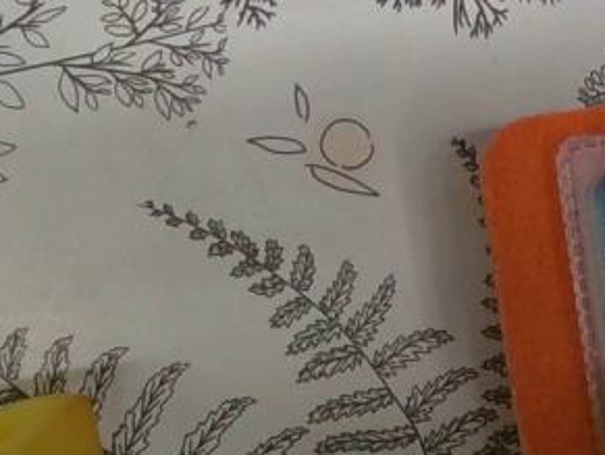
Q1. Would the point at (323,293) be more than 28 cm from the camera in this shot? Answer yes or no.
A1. No

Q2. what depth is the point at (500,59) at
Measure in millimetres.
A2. Its depth is about 115 mm.

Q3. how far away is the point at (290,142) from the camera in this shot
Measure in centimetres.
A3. Somewhere near 11 cm.

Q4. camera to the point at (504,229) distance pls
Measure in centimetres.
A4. It's roughly 10 cm from the lens.

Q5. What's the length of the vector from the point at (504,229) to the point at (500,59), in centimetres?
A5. Best guess: 3 cm.

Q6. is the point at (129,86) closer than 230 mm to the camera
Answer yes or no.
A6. Yes

